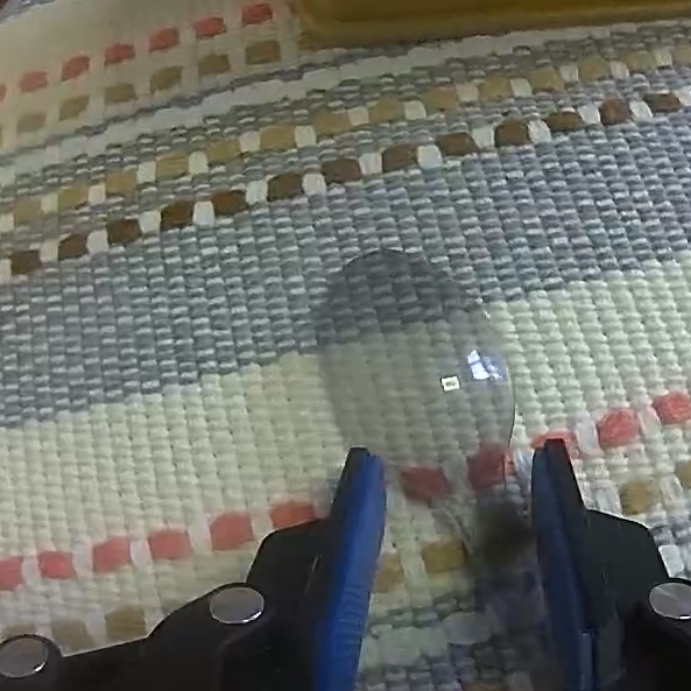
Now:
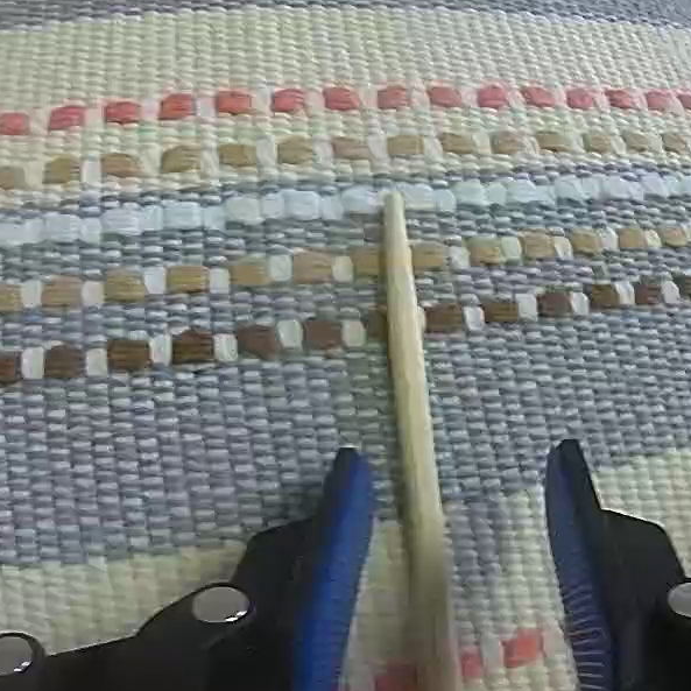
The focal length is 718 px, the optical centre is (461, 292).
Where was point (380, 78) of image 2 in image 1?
[470, 438]
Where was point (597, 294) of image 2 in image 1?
out of view
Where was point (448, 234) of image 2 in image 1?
hidden
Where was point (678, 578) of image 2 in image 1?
on the gripper
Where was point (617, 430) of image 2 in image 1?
out of view
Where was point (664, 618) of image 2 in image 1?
on the gripper
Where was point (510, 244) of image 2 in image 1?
hidden
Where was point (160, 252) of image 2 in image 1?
out of view
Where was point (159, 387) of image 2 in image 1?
out of view
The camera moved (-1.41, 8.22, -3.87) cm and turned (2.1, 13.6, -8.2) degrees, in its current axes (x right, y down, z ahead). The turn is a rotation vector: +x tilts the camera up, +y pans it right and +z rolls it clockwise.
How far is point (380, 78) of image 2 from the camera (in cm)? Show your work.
Match in image 1: (470, 438)
Lens distortion: too large to triangulate
Depth by eye ≈ 16.8 cm
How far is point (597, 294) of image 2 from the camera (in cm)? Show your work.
Match in image 1: out of view, so can't triangulate
Depth by eye ≈ 16.2 cm
